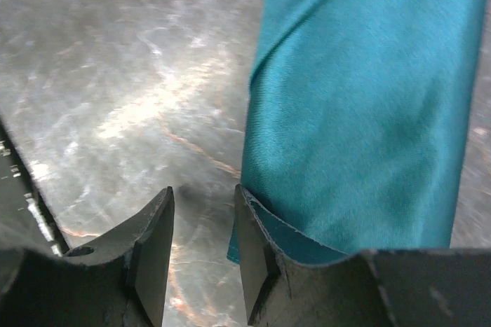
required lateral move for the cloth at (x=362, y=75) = right
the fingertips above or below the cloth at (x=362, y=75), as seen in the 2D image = below
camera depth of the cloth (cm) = 14
